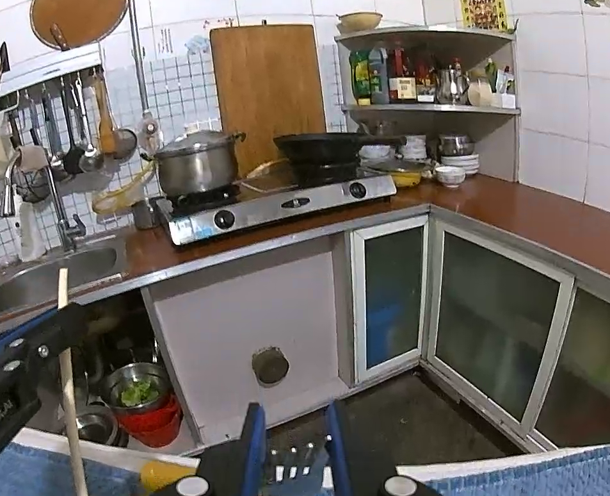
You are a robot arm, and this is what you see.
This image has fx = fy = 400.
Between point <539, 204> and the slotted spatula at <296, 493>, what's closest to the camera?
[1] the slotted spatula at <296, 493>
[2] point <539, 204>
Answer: 1
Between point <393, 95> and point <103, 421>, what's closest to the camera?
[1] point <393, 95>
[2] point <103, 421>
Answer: 2
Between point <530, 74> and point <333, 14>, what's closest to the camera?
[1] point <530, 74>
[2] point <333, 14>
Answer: 1
